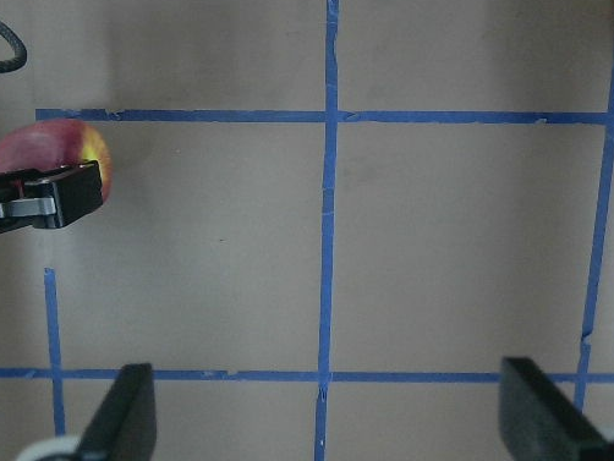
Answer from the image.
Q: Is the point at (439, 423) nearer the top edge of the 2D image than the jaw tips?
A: no
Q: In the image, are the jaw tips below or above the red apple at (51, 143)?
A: below
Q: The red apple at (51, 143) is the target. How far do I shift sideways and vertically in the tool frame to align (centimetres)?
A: 17.9 centimetres to the left and 4.7 centimetres up
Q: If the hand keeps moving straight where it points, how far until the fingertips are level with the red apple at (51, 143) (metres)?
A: roughly 0.258 metres
